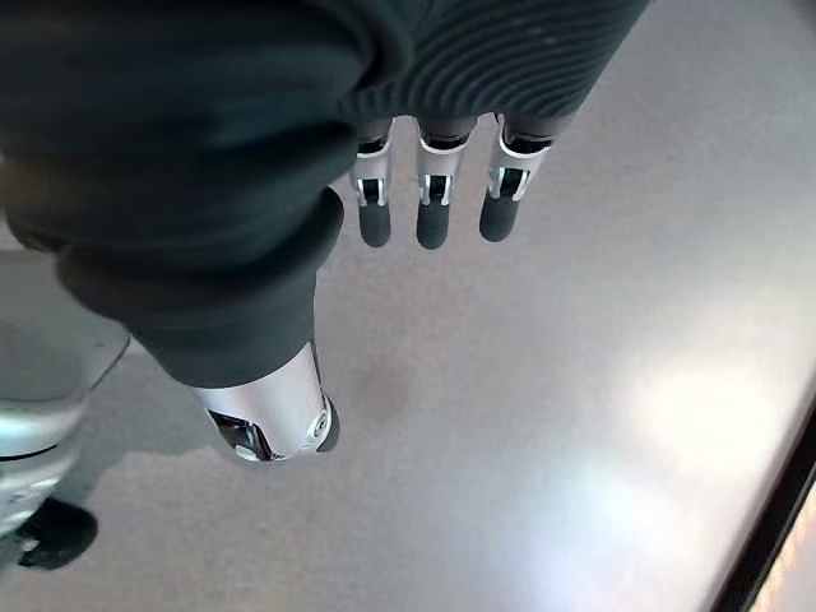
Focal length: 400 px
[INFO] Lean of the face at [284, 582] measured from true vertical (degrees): 90
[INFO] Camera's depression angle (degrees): 73
